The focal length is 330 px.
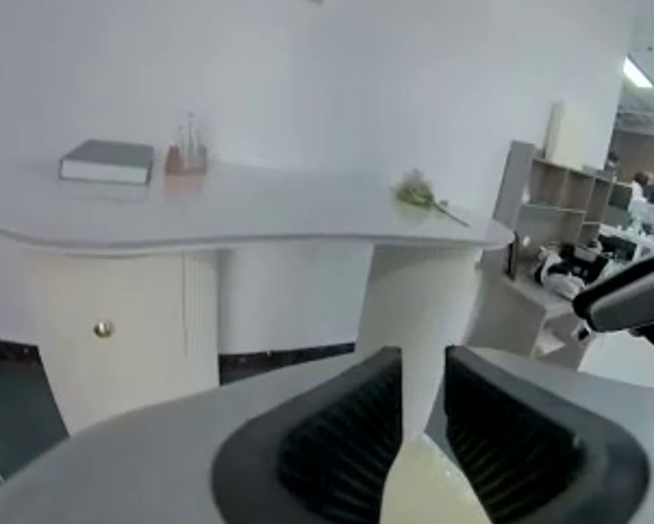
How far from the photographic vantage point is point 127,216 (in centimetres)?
49.2

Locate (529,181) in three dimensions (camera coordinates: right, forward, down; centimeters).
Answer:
(93.4, 130.0, -35.4)

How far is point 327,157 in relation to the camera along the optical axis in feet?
3.45

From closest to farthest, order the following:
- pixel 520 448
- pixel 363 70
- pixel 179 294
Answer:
pixel 520 448 → pixel 179 294 → pixel 363 70

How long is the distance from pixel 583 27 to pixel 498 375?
78.78 inches

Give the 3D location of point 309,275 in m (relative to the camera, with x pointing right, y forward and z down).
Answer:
(-0.063, 1.231, 0.048)

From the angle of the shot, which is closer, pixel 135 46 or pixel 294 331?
pixel 135 46

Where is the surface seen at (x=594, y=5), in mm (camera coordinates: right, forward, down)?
(1380, 1016, -1362)

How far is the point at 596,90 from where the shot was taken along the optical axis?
4.145ft

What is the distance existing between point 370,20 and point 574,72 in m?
1.20

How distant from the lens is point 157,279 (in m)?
0.55

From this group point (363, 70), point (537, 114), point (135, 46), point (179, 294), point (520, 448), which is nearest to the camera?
point (520, 448)

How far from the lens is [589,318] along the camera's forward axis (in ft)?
0.65

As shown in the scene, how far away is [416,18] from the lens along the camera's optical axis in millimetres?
901

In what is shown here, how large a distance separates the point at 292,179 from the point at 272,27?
458 mm

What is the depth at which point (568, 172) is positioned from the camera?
4.259 ft

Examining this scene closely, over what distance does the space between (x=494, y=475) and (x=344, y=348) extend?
1393mm

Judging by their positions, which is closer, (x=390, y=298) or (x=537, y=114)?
(x=390, y=298)

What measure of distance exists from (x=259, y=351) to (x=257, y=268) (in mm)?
352

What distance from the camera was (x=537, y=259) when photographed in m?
1.40

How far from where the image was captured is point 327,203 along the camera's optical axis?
0.77m

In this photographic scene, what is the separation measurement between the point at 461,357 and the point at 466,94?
1283mm

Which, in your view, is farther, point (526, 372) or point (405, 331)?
point (405, 331)
